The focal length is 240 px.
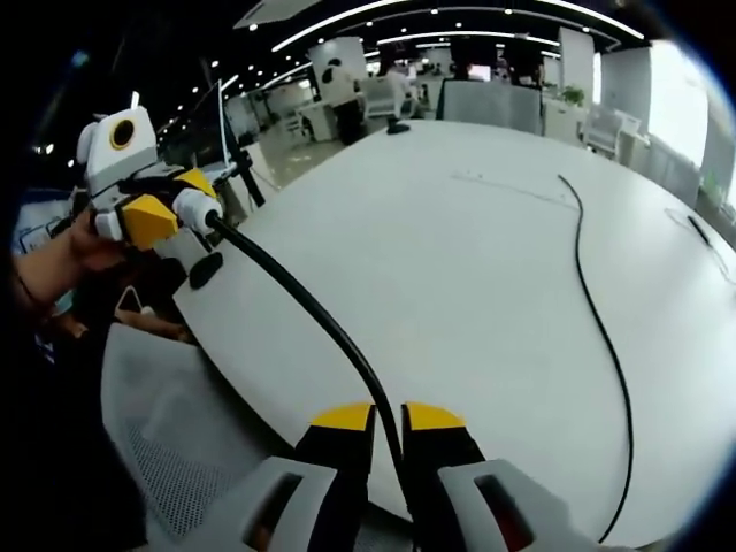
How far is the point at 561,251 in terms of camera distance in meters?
0.30

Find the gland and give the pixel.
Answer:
[194, 211]

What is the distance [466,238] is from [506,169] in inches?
12.59

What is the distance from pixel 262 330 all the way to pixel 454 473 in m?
0.32

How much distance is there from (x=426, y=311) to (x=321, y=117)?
406.8 cm

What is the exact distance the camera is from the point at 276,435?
0.23 metres

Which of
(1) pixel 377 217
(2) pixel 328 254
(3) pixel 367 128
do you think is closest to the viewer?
(2) pixel 328 254

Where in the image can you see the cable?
[307, 308]

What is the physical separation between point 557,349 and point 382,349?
0.20 metres

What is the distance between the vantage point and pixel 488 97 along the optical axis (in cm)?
74.2

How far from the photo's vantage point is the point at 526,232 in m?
0.34

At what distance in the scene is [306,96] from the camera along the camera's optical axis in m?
3.87

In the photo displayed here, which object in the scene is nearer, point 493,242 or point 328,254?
point 493,242

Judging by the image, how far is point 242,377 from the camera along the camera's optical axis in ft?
0.88

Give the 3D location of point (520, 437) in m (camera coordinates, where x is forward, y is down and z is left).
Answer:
(0.170, 0.144, -0.135)

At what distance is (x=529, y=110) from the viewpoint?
68.0 centimetres

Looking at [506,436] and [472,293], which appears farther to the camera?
[472,293]

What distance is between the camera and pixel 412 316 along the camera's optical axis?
0.938ft

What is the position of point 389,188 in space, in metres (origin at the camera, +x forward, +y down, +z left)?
(0.505, -0.216, -0.023)
